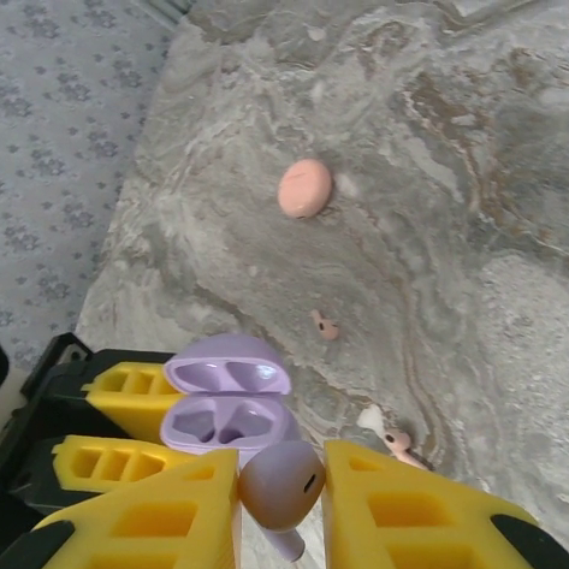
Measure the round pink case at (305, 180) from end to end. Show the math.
Physical size ≈ 4.7 cm
Endpoints: (305, 159), (305, 217)
Size in pixels = 217 − 159 = 58 px
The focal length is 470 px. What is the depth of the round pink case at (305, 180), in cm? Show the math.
Distance = focal length × physical size / size in pixels = 470 × 4.7 / 58 = 38.1 cm
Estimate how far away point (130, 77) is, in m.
0.729
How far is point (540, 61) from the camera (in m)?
0.278
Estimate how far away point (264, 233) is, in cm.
42.7
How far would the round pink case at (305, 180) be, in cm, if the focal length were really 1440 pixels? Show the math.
Distance = focal length × physical size / size in pixels = 1440 × 4.7 / 58 = 116.7 cm
